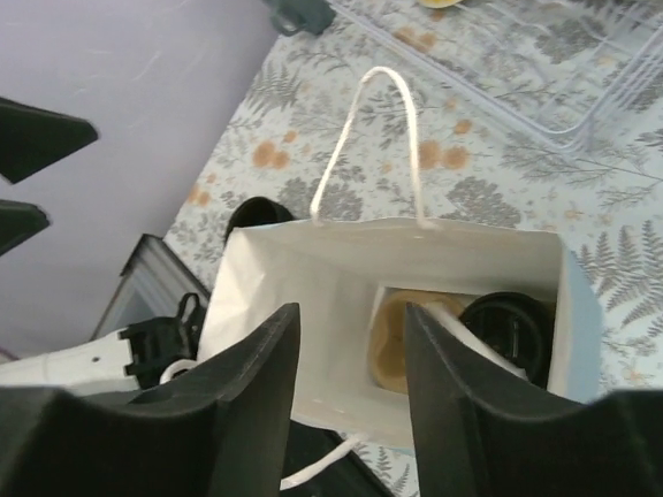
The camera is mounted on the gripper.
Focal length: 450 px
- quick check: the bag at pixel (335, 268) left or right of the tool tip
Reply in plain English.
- The bag at pixel (335, 268)? left.
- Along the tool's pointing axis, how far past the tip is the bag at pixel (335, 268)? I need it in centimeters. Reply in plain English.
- About 17 cm.
